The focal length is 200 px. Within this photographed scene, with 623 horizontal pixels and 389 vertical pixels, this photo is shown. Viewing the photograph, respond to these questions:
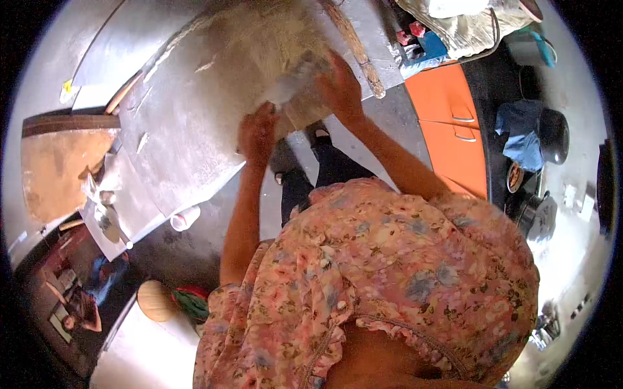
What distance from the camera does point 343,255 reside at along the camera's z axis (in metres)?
0.219

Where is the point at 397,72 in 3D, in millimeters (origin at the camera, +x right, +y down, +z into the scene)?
(245, -331, 444)

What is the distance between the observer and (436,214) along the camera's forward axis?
8.93 inches

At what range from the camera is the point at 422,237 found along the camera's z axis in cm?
20.2

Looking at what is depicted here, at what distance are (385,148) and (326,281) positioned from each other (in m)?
0.266

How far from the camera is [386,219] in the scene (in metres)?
0.253

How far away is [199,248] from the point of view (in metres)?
1.729

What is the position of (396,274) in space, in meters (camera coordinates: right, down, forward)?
(0.091, 0.086, 0.182)

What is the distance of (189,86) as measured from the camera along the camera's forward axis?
0.439 metres

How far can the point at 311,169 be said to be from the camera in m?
1.368

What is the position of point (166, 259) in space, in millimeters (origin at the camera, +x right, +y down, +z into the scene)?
(-1698, 812, 1826)

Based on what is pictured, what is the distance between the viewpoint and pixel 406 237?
210 mm

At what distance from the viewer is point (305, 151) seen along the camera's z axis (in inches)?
52.79
